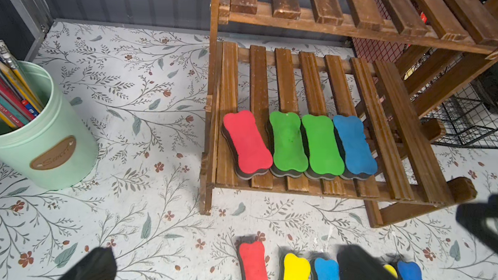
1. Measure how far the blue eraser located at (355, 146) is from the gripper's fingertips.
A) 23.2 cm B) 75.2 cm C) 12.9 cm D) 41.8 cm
A
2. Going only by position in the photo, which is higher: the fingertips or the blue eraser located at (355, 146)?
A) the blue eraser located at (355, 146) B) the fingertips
A
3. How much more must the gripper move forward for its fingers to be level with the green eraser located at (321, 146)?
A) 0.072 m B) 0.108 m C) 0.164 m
C
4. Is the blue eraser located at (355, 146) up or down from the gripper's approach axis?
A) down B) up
A
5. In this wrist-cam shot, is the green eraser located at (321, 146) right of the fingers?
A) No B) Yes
B
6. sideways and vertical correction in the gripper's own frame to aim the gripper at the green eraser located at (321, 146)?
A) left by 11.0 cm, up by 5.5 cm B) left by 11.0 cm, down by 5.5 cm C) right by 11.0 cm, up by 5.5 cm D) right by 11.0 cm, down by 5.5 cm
D
